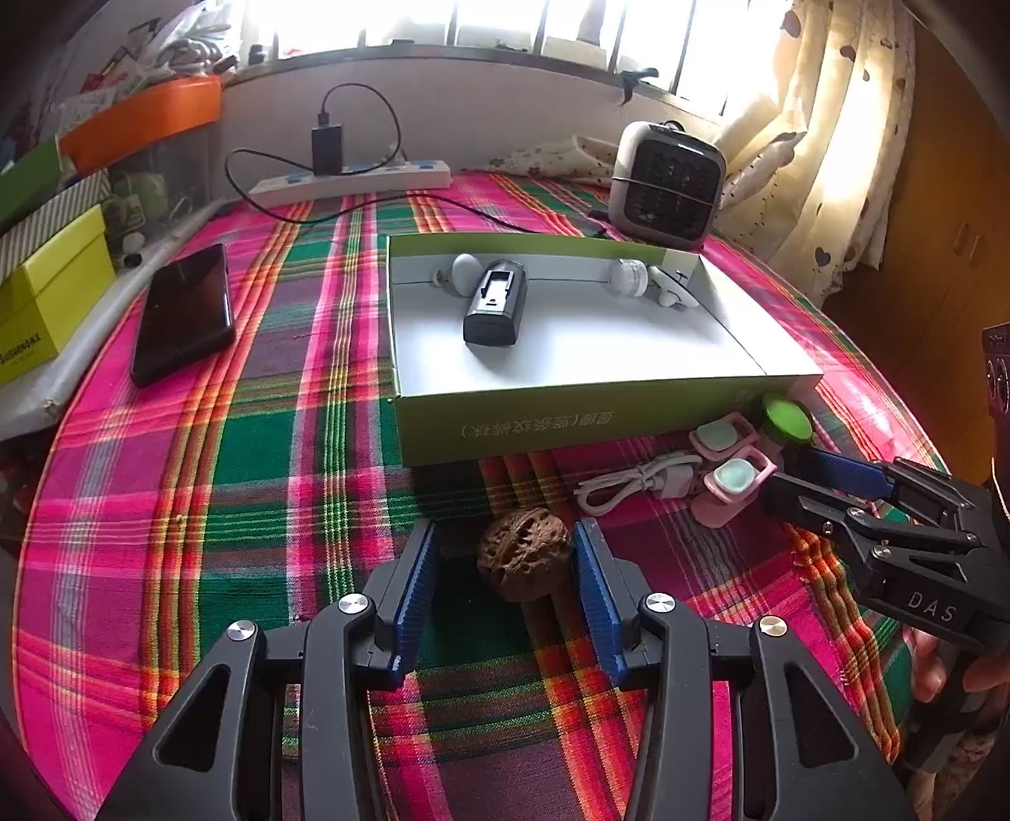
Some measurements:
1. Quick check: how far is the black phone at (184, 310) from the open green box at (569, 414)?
24.6 cm
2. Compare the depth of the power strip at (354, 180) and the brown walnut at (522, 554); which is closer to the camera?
the brown walnut
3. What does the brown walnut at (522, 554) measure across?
2.8 cm
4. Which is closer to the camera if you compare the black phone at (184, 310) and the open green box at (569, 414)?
the open green box
